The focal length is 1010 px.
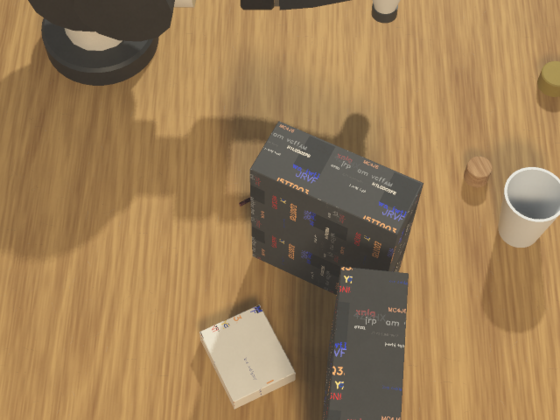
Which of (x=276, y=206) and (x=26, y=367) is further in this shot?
(x=26, y=367)

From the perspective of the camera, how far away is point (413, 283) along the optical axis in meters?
1.131

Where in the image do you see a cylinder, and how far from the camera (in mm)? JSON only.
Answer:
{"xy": [478, 171], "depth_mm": 1170}

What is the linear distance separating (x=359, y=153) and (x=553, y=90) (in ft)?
0.830

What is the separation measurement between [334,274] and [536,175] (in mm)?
249

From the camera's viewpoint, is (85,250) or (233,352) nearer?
(233,352)

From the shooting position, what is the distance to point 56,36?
1242mm

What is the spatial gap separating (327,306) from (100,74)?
0.397 metres

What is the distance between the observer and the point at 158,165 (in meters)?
1.198

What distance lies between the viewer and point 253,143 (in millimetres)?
1214

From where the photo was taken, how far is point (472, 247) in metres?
1.153

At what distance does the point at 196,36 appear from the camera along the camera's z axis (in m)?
1.288

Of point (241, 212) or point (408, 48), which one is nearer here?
point (241, 212)

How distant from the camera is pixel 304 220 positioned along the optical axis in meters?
1.006

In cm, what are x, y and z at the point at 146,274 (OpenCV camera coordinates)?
(-14.9, 7.2, 113.3)

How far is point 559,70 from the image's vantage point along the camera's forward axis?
123.9cm

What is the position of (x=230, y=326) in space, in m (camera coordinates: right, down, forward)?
(-0.053, 0.124, 1.077)

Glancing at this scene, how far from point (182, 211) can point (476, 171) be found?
343 millimetres
